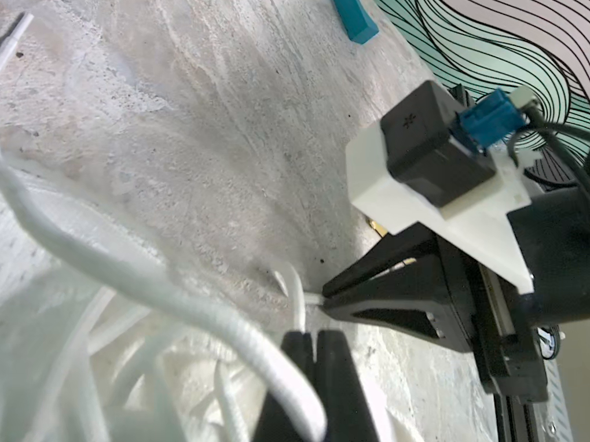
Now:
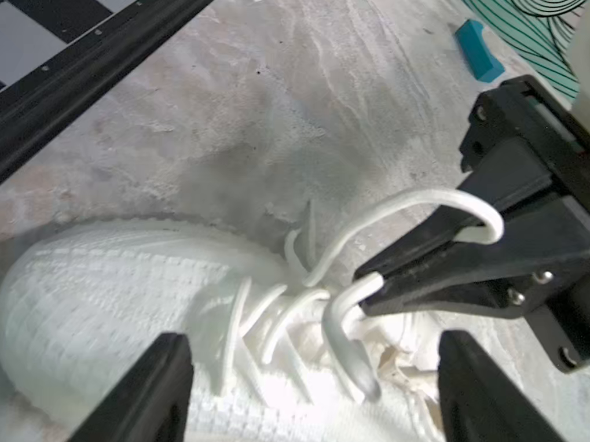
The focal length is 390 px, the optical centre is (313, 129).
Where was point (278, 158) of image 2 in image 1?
[83, 148]
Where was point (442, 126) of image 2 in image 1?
[317, 93]
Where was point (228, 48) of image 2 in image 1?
out of view
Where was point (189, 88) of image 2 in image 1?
out of view
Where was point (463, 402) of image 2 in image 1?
on the gripper
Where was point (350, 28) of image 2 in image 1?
out of view
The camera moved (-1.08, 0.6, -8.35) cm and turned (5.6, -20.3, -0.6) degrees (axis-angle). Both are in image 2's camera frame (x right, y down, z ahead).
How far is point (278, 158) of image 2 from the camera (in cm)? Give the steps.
Match in image 1: (83, 148)
Lens distortion: small
With the camera's turn undone = (83, 148) rotated by (-5.6, 20.3, 0.6) degrees = (241, 181)
Disparity in x = 241 − 278 = -37 px
Pixels from centre = 241 − 313 = -72 px
Depth = (focal length × move right − pixels from centre × move ahead) ÷ disparity = (390 × (-1.08) − (-72) × (-8.35)) ÷ (-37) = (-421.2 − 601.2) ÷ (-37) = -1022.4 ÷ (-37) = 27.6 cm
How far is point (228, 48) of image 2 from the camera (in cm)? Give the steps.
Match in image 1: out of view, so can't triangulate
Estimated depth ≈ 31.2 cm
